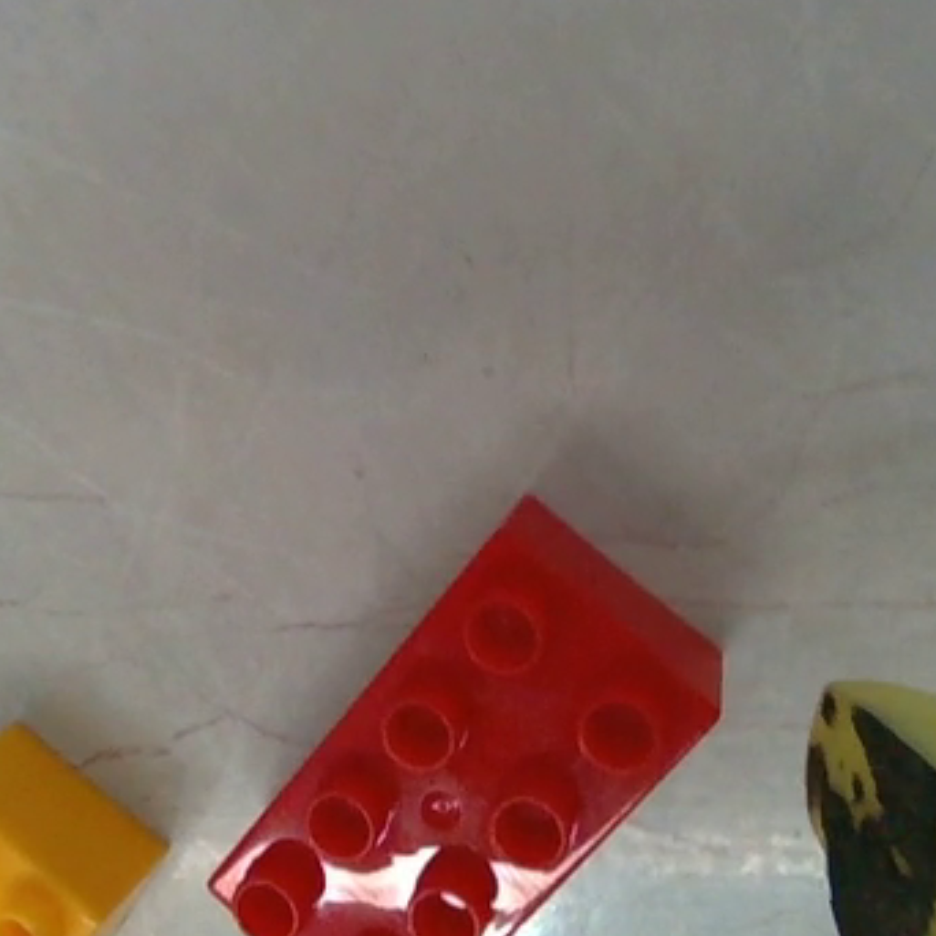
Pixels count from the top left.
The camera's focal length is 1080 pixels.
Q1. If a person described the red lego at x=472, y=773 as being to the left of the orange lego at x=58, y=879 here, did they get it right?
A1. No

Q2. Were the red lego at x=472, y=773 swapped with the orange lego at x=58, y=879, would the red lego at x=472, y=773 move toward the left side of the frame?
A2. Yes

